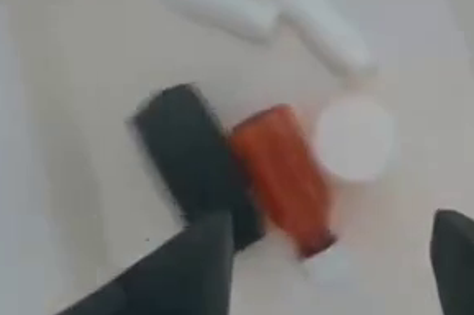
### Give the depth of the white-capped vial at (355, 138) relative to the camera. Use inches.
10.8 in

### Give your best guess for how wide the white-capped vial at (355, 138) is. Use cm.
4.4 cm

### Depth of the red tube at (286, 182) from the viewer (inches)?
11.4 in

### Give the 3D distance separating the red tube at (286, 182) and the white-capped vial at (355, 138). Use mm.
46 mm

